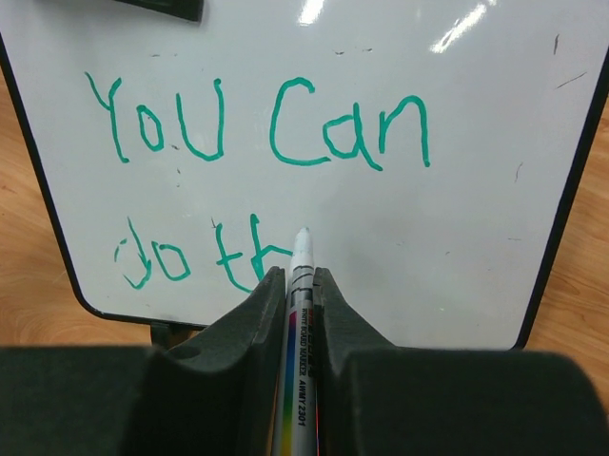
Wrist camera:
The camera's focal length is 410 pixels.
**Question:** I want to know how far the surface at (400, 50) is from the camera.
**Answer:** 19.2 cm.

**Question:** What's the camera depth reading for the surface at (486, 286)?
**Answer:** 24.6 cm.

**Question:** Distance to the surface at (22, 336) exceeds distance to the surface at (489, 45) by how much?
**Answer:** 14.0 cm.

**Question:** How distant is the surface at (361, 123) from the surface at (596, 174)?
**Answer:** 25.3 cm.

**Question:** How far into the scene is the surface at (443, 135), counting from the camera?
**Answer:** 21.0 cm.

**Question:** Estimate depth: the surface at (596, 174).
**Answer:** 33.9 cm.

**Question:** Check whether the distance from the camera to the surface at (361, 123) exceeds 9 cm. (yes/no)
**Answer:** Yes.

